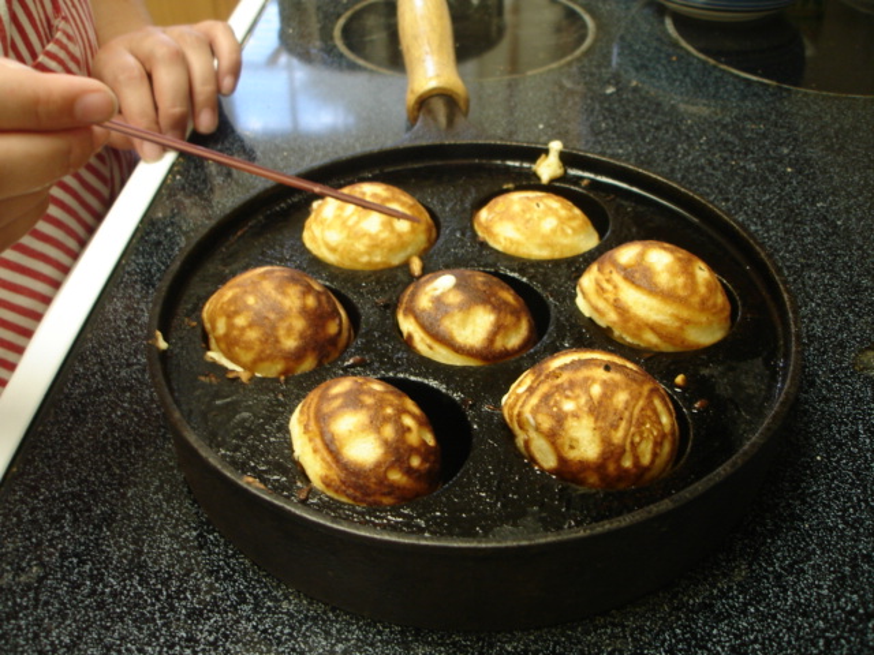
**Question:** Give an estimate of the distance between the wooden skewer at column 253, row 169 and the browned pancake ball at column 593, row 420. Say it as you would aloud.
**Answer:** fifteen centimetres

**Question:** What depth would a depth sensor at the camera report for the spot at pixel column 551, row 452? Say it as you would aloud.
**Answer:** thirty-nine centimetres

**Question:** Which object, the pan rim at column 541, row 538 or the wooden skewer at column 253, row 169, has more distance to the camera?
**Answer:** the wooden skewer

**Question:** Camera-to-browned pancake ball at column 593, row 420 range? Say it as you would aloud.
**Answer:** thirty-nine centimetres

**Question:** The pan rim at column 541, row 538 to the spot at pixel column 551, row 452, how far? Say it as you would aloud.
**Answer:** five centimetres

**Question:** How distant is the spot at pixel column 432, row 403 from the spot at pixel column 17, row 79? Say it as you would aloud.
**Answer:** eighteen centimetres

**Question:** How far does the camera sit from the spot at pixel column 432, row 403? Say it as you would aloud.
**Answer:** forty-four centimetres

